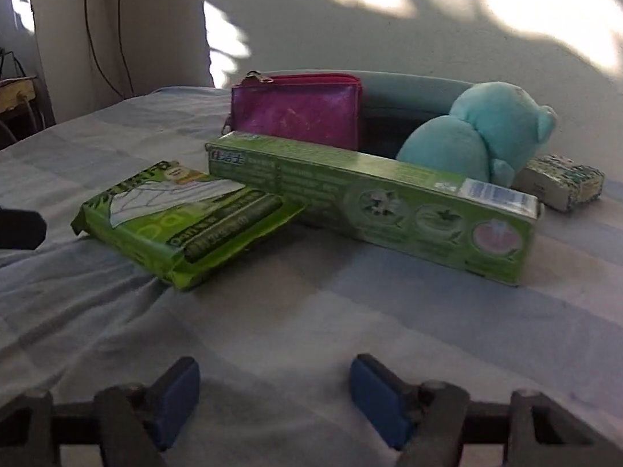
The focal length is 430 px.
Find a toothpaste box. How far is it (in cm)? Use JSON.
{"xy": [442, 218], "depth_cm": 20.1}
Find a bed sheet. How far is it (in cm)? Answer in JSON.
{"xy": [604, 326], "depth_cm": 16.5}
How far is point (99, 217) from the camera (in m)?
0.23
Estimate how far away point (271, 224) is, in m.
0.22
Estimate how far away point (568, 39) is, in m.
0.28
